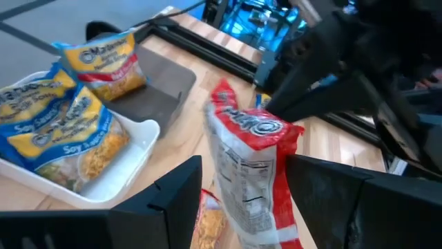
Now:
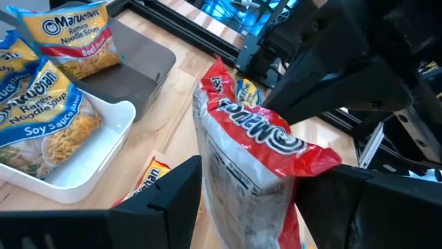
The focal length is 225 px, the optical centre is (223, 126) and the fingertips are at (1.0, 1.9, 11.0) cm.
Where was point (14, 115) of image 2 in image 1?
[55, 135]
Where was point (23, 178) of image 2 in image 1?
[61, 192]
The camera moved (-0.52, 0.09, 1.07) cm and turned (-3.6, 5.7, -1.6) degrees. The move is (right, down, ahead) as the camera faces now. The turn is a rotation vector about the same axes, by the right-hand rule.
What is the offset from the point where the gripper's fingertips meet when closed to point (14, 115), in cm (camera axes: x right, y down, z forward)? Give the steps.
In image 1: (55, 135)
Lens distortion: small
Without the rotation = (55, 135) rotated by (3.6, -5.7, 1.6) degrees = (17, 116)
Disparity in x = 17 - 14 = 3 px, too small to triangulate
Depth ≈ 23.6 cm
Right of the camera ≈ -22.3 cm
Down from the camera ≈ -1.2 cm
Offset = (right, down, depth) - fingertips = (-22.3, -1.2, 23.6) - (1.0, 1.9, 11.0) = (-23.3, -3.1, 12.6) cm
Between the fingers? no
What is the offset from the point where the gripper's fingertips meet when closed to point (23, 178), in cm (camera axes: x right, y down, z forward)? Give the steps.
In image 1: (61, 192)
Lens distortion: small
Without the rotation = (61, 192) rotated by (3.6, -5.7, 1.6) degrees = (26, 177)
Disparity in x = 26 - 23 = 3 px, too small to triangulate
Depth ≈ 22.4 cm
Right of the camera ≈ -20.3 cm
Down from the camera ≈ 5.2 cm
Offset = (right, down, depth) - fingertips = (-20.3, 5.2, 22.4) - (1.0, 1.9, 11.0) = (-21.3, 3.3, 11.4) cm
Between the fingers? no
